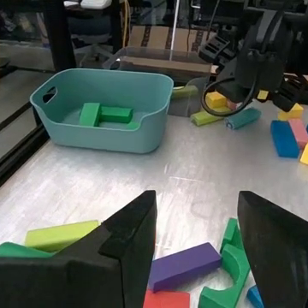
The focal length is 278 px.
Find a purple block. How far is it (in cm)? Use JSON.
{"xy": [182, 265], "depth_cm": 26.1}
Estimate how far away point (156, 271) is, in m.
0.253
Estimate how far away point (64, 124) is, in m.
0.403
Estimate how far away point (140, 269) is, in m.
0.077
